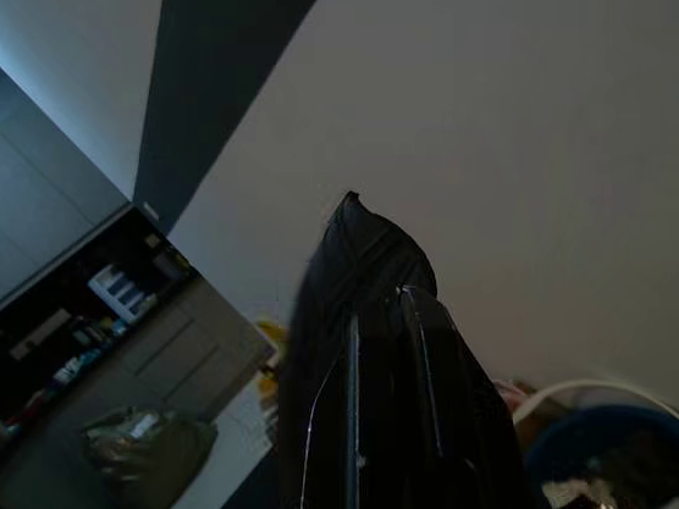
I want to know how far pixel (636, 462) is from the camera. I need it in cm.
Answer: 61 centimeters
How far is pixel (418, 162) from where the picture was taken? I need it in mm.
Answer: 585 millimeters
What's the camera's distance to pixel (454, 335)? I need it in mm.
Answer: 87 millimeters
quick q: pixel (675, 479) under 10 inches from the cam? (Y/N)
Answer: N
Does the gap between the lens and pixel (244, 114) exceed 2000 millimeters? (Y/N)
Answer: N
